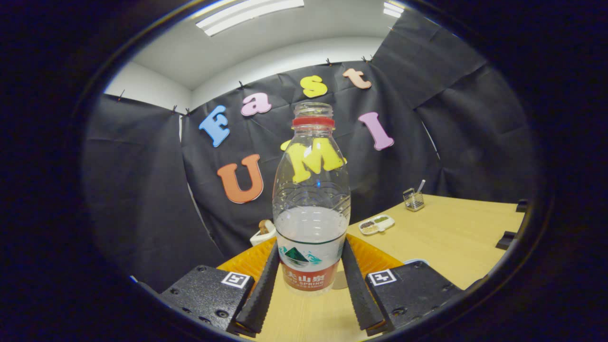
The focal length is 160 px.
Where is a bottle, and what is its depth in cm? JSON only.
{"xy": [311, 204], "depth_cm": 10.2}
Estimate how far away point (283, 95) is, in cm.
101.8
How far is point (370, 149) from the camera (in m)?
0.919
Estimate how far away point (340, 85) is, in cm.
100.6
